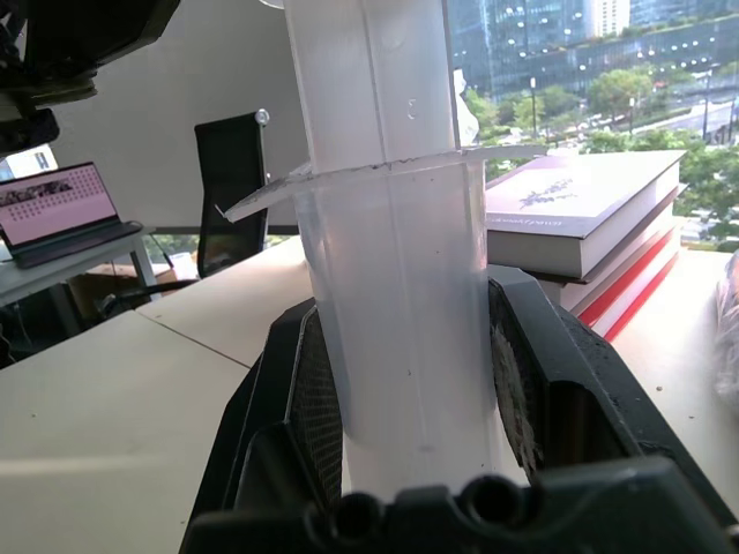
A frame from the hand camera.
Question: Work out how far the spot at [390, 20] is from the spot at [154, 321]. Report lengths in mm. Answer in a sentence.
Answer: My estimate is 563 millimetres.

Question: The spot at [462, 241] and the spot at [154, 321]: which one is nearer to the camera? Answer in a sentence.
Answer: The spot at [462, 241] sits closer.

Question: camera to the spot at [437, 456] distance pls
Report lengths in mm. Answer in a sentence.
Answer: I'd say 91 millimetres.

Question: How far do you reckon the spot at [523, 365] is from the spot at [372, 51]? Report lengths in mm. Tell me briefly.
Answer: ~54 millimetres

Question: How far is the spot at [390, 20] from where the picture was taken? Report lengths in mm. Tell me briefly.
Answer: 72 millimetres.

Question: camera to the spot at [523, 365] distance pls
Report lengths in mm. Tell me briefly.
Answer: Maybe 67 millimetres.

